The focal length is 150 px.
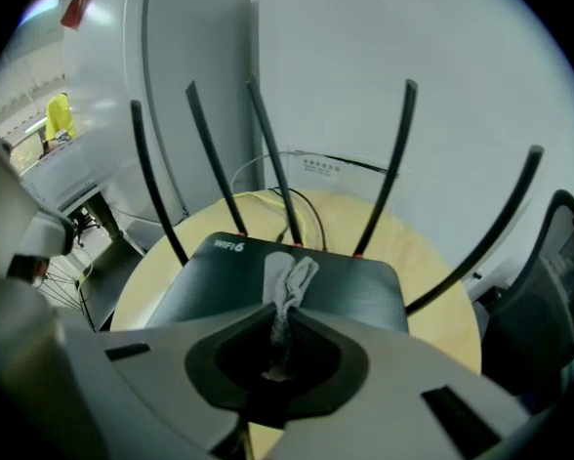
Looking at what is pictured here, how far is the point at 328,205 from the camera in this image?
1.121 ft

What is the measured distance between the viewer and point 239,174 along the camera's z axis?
595mm

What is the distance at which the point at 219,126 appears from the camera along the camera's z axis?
15.13 inches

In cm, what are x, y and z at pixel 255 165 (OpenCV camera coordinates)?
(-16.7, -34.2, 73.2)

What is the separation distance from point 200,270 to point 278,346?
4.53 inches

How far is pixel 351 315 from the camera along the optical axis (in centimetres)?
12.1

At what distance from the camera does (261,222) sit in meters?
0.284

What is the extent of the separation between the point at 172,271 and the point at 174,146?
0.271 meters

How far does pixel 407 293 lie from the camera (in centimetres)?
17.7

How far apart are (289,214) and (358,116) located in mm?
328

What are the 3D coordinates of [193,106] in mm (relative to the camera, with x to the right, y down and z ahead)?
(-90, -120, 102)

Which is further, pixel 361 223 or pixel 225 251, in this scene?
pixel 361 223

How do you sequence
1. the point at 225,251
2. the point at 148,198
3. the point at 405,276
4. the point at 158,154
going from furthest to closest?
the point at 148,198 → the point at 158,154 → the point at 405,276 → the point at 225,251

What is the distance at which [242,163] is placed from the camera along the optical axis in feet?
1.966

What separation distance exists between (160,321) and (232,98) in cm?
63.5

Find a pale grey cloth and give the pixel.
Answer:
(288, 276)

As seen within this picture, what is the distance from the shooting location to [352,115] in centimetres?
28.8

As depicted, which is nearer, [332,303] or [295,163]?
[332,303]
